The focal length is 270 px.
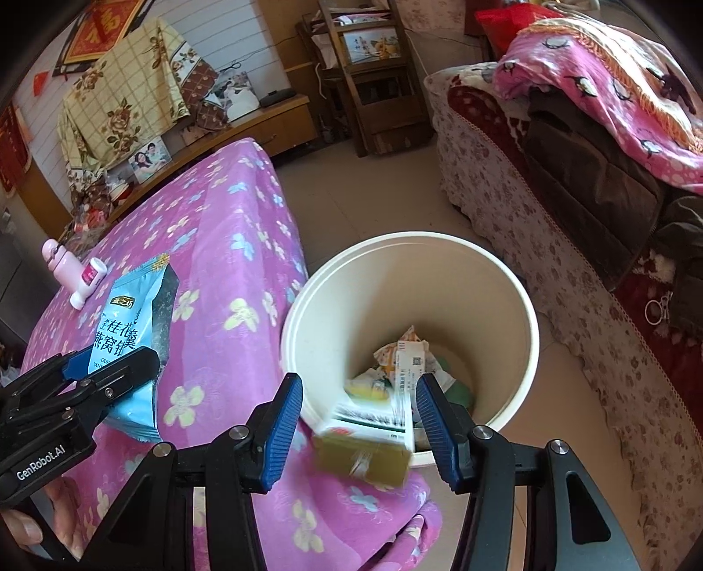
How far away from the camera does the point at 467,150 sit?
56.4cm

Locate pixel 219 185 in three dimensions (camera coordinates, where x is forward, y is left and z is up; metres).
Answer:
(0.401, 0.238, 0.226)

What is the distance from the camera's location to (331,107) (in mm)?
1283

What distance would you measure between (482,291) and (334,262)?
0.187 metres

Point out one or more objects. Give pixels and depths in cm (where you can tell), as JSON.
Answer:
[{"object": "wooden chair", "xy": [374, 79], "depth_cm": 95.8}, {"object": "small green-and-white box", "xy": [369, 435]}, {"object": "small white-and-red bottle", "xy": [88, 281]}]

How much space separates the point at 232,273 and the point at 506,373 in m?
0.315

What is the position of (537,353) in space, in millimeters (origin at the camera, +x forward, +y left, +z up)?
(205, -167, -37)

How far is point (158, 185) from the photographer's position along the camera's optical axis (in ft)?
3.597

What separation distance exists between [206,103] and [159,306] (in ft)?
4.980

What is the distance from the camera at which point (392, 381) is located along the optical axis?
425mm

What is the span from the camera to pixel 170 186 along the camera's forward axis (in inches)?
22.50

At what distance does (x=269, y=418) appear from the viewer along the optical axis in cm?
8.2

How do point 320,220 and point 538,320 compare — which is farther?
point 320,220

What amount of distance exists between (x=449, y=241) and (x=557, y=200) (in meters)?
0.219

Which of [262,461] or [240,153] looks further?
[240,153]

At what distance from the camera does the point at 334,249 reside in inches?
35.18

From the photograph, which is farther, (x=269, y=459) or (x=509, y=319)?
(x=509, y=319)

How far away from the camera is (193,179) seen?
0.495 m
